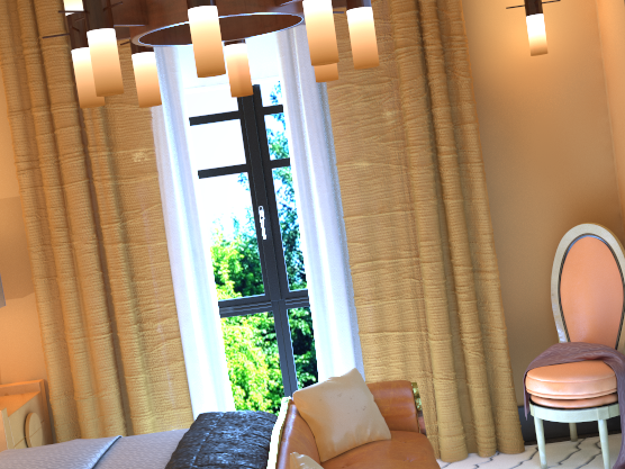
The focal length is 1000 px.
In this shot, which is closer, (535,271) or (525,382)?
(525,382)

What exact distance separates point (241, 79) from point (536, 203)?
2.12 meters

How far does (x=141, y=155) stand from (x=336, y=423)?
1822 mm

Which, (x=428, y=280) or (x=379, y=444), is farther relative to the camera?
(x=428, y=280)

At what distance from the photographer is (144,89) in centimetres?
373

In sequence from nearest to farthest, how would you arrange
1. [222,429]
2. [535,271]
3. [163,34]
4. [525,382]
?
1. [163,34]
2. [222,429]
3. [525,382]
4. [535,271]

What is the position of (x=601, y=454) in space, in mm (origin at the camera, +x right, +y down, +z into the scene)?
(1445, 1100, 4985)

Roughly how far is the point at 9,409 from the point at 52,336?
450 millimetres

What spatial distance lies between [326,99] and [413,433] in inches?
71.3

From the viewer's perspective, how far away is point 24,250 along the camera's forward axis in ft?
17.7

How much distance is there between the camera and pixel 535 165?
5306 millimetres

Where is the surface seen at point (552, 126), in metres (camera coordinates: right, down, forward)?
(1.27, -0.57, 5.29)

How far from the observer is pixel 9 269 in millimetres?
5416

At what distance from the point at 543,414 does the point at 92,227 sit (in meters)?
2.46

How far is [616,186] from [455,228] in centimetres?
93

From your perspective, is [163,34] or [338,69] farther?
[338,69]

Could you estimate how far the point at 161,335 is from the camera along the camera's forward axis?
5280 millimetres

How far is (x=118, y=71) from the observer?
308cm

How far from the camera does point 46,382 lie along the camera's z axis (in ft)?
17.9

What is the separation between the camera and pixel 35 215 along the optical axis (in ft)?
17.1

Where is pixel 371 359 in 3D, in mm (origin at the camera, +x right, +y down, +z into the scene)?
(312, 659, 5270)

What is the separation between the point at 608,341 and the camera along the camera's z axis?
16.5 feet

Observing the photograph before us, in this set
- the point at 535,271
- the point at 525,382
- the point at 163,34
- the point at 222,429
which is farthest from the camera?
the point at 535,271
